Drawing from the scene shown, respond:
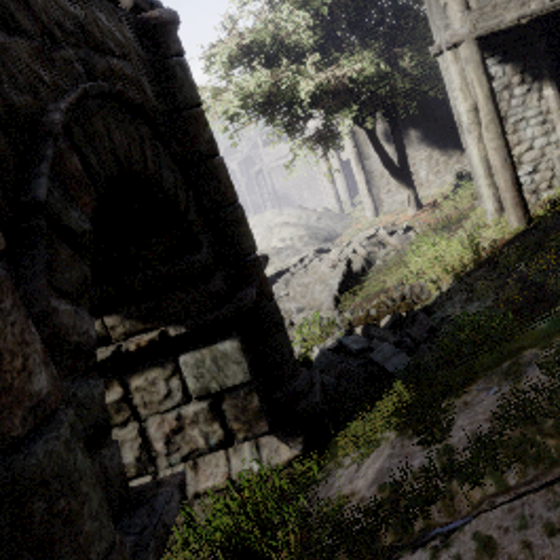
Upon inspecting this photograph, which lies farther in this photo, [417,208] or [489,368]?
[417,208]

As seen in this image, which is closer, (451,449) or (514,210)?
(451,449)

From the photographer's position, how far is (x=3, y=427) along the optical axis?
2725 mm

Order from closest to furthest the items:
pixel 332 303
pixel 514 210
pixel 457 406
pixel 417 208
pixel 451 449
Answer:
pixel 451 449
pixel 457 406
pixel 514 210
pixel 332 303
pixel 417 208

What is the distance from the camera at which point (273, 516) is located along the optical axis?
654 cm

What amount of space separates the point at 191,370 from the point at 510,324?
4111mm

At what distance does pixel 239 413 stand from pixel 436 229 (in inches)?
515

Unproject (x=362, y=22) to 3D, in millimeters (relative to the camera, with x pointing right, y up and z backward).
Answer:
(3012, 9353, -22957)

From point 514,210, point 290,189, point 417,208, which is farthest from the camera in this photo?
point 290,189

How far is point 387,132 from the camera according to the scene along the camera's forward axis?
30.9m

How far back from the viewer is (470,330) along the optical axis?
891 cm

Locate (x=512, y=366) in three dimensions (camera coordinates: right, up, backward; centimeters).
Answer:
(244, -84, -714)

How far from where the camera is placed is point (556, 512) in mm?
4914

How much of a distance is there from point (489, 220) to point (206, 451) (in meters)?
9.41

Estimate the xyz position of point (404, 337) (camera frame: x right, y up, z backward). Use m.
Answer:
(1.98, -0.79, -10.75)

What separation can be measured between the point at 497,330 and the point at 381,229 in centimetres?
1446

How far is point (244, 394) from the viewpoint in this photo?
315 inches

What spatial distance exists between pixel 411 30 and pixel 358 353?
15.9 metres

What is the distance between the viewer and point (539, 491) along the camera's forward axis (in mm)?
5220

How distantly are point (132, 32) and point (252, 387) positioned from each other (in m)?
4.13

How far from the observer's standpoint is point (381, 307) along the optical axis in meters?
12.2

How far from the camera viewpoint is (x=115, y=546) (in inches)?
127

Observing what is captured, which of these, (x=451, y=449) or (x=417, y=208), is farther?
(x=417, y=208)
